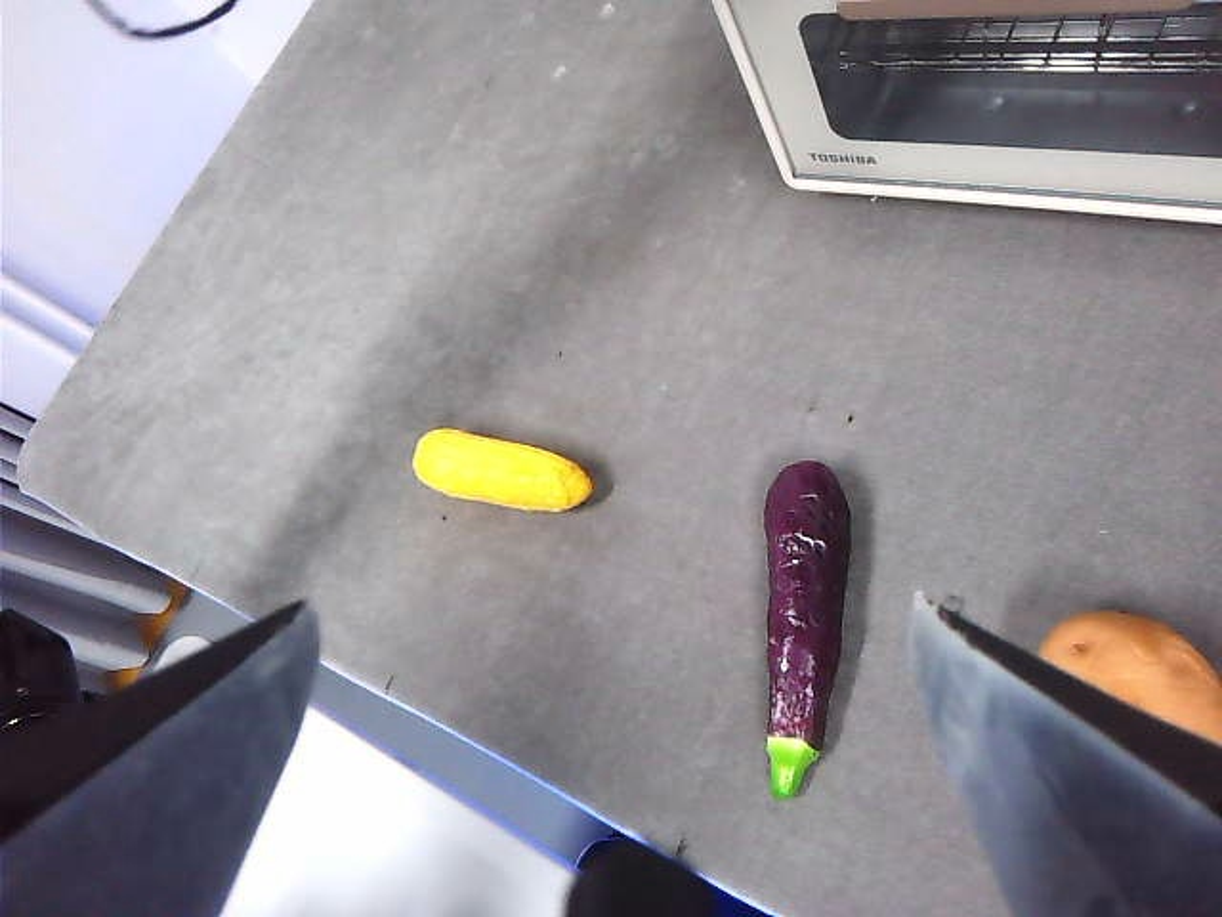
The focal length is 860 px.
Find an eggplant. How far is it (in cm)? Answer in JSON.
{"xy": [804, 507], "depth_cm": 44.3}
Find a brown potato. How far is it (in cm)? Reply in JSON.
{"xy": [1117, 650], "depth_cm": 34.6}
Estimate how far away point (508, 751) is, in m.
0.498
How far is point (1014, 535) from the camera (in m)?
0.433
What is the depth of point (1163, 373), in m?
0.434
